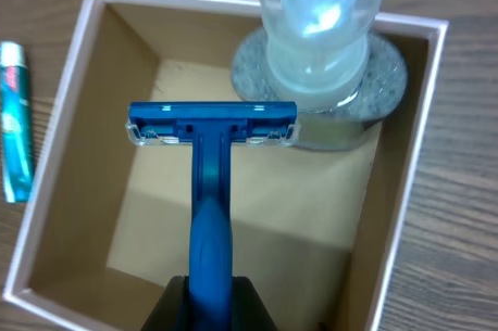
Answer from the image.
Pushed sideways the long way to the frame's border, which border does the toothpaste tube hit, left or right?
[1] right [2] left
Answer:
[1] right
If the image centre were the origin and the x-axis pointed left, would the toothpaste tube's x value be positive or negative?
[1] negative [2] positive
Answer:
[2] positive
